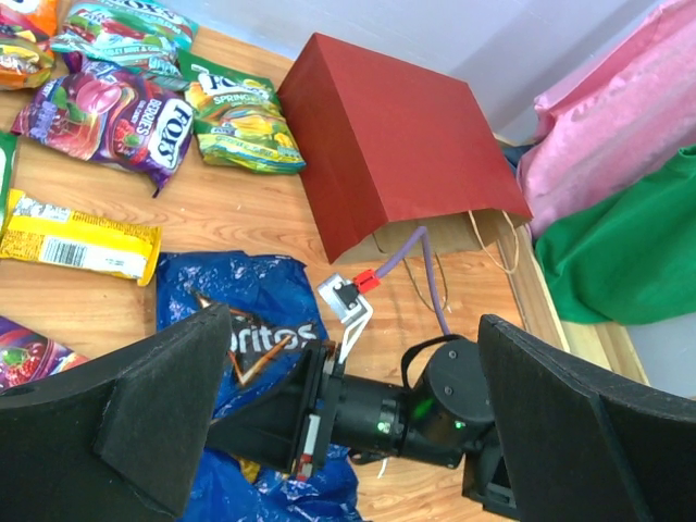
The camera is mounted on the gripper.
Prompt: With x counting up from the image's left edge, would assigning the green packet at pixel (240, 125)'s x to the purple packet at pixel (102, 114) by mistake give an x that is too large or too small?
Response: too large

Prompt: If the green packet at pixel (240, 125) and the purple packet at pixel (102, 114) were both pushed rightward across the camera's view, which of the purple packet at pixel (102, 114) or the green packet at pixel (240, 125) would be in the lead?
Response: the green packet

